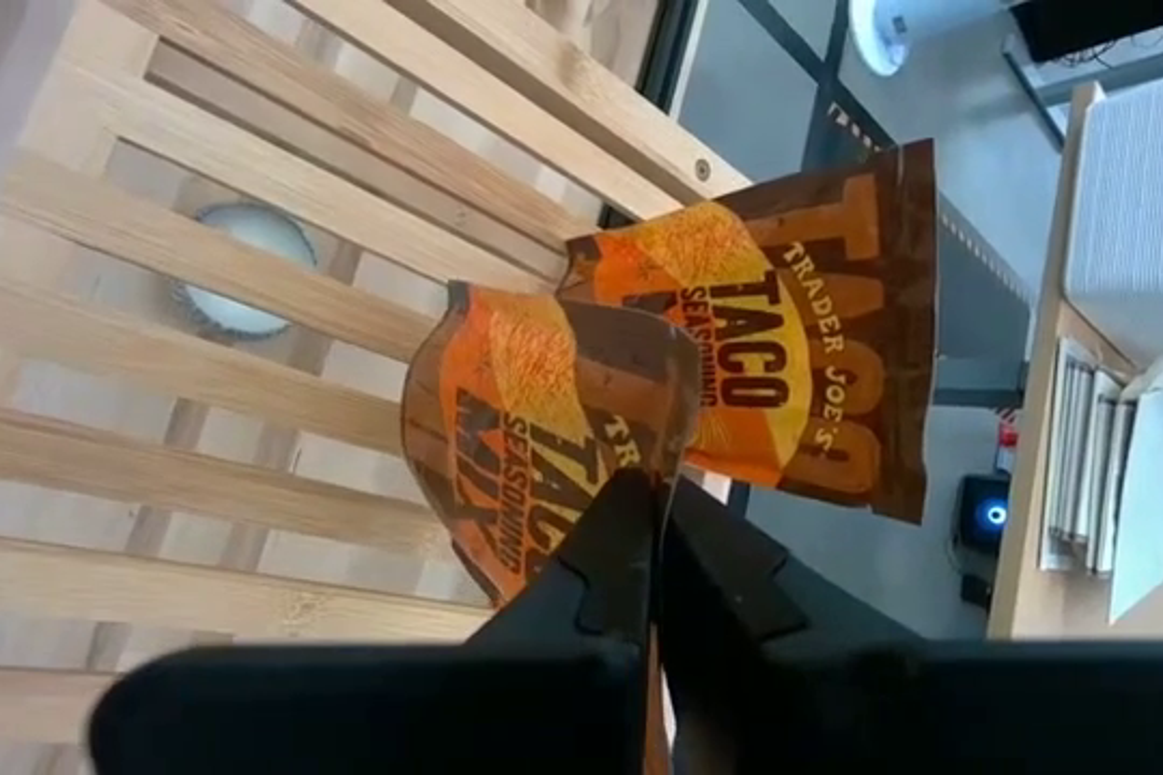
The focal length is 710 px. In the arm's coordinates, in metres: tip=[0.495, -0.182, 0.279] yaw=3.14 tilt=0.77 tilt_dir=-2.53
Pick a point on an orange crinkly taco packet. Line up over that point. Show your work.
Orange crinkly taco packet: pixel (535, 431)
Where the gripper would land: (521, 490)
Error right in the picture ~ 0.001 m
Error up in the picture ~ 0.011 m
Picture right, in the arm's axes = (cos(yaw), sin(yaw)) = (cos(3.14), sin(3.14)) = (-1.000, 0.002)
Picture up, in the arm's axes = (-sin(yaw), cos(yaw)) = (-0.002, -1.000)
Move = error right * picture right + error up * picture up = 0.001 * (-1.000, 0.002) + 0.011 * (-0.002, -1.000) = (-0.001, -0.011) m
New position = tip + move = (0.495, -0.182) + (-0.001, -0.011) = (0.494, -0.193) m
Length of the move = sqrt((-0.001)**2 + (-0.011)**2) = 0.011 m
Lined up before moving (within 0.02 m)? 0.011 < 0.02, so yes
